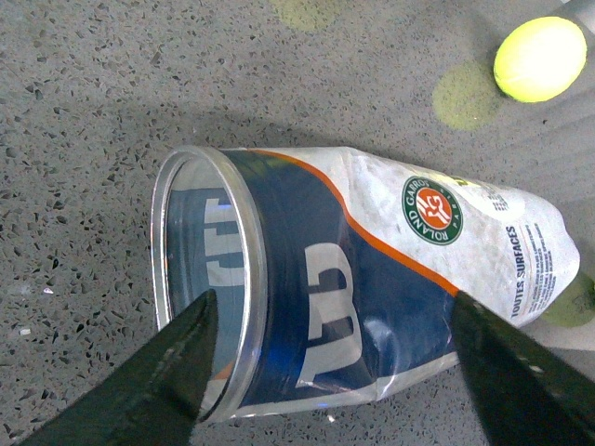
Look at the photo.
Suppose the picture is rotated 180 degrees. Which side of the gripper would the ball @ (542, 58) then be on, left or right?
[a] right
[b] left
b
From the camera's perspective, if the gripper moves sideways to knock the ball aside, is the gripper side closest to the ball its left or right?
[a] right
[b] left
a
